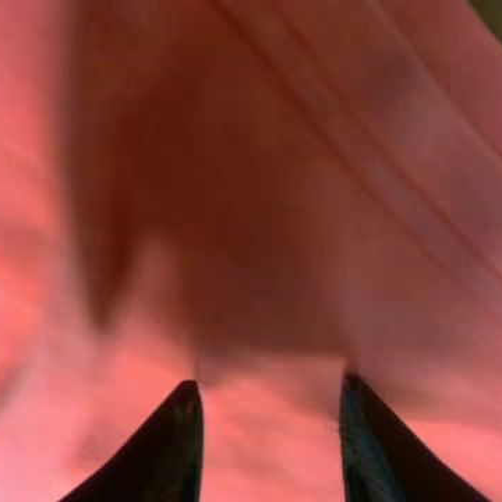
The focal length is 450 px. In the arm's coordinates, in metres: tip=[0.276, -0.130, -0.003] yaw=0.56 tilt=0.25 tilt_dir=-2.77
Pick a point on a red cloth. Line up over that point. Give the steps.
Red cloth: pixel (375, 214)
Where the gripper would land: (279, 380)
Gap right in the picture ≈ 0.019 m
Gap up in the picture ≈ 0.043 m
Picture right, in the arm's axes = (cos(yaw), sin(yaw)) = (cos(0.56), sin(0.56)) = (0.847, 0.531)
Picture up, in the arm's axes = (-sin(yaw), cos(yaw)) = (-0.531, 0.847)
Move = gap right × picture right + gap up × picture up = 0.019 × (0.847, 0.531) + 0.043 × (-0.531, 0.847) = (-0.007, 0.047) m
Target = tip + move = (0.276, -0.130) + (-0.007, 0.047) = (0.269, -0.083) m
Length of the move = √((-0.007)² + 0.047²) = 0.048 m
Lined up before the move (within 0.02 m)? 0.048 ≥ 0.02, so no
